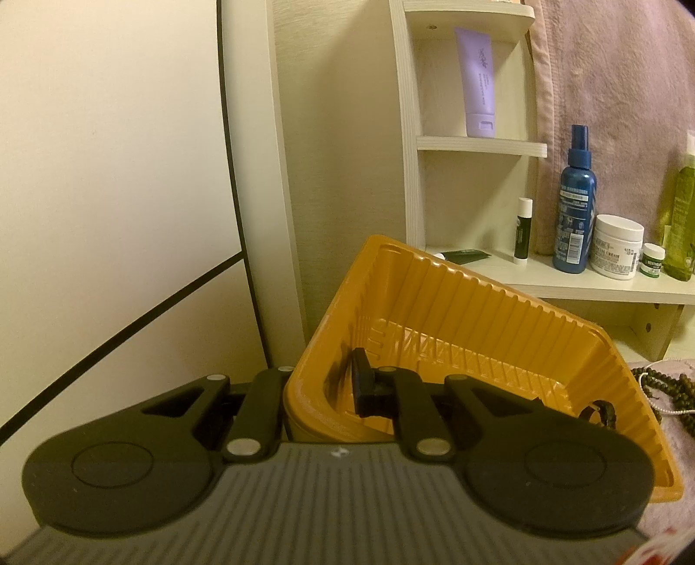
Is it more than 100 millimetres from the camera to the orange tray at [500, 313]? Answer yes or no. yes
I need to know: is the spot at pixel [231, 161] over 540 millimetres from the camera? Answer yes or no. no
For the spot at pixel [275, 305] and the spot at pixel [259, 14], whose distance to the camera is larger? the spot at pixel [275, 305]
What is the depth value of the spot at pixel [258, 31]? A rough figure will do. ~280 millimetres
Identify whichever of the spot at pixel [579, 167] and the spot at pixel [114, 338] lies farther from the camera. the spot at pixel [579, 167]
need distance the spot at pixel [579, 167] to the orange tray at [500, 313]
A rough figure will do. ~169 millimetres
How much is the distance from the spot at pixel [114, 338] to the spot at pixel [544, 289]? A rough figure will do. ~377 millimetres
